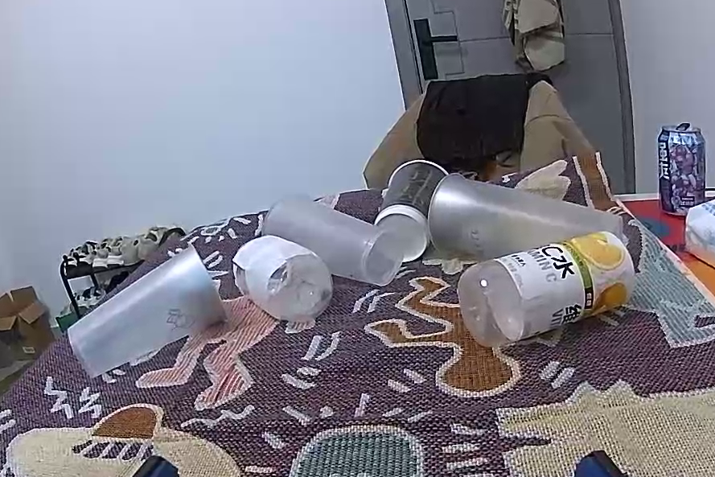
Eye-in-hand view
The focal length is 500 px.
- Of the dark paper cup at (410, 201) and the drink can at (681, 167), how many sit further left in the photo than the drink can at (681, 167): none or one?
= one
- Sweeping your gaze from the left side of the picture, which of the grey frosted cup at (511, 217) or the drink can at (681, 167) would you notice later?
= the drink can
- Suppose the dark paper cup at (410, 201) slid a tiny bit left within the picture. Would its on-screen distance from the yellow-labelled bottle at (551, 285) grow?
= yes
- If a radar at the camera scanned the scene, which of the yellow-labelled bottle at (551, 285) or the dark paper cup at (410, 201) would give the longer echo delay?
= the dark paper cup
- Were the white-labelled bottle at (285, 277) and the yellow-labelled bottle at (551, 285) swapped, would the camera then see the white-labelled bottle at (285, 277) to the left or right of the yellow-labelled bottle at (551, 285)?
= right
